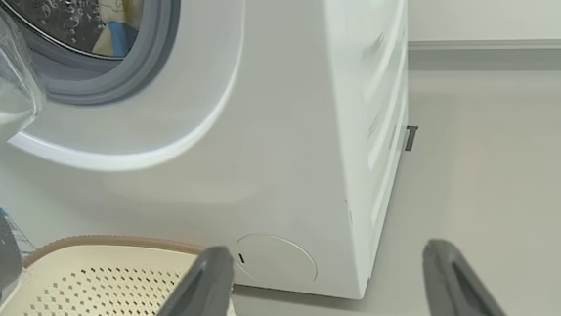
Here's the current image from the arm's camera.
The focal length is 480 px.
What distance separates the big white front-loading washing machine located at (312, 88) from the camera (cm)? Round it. 42 cm or so.
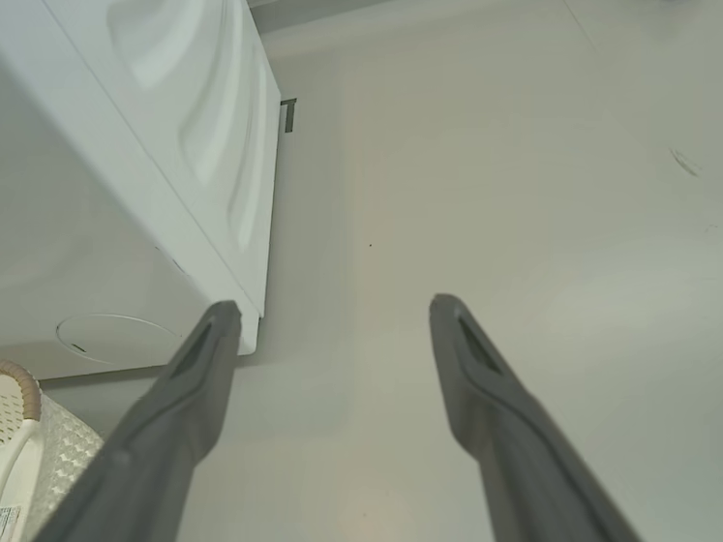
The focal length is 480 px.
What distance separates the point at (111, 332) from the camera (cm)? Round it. 40 cm or so.
